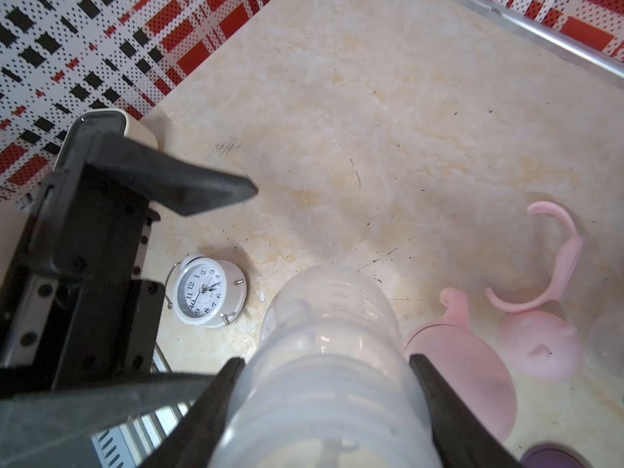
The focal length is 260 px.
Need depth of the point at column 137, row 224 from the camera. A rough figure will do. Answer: Around 16 cm.
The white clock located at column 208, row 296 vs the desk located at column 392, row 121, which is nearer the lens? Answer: The white clock.
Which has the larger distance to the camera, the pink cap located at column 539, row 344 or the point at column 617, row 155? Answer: The point at column 617, row 155.
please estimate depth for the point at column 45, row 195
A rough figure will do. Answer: Around 14 cm.
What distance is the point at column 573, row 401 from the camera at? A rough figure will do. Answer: Around 27 cm.
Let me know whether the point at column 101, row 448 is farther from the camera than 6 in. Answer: Yes.
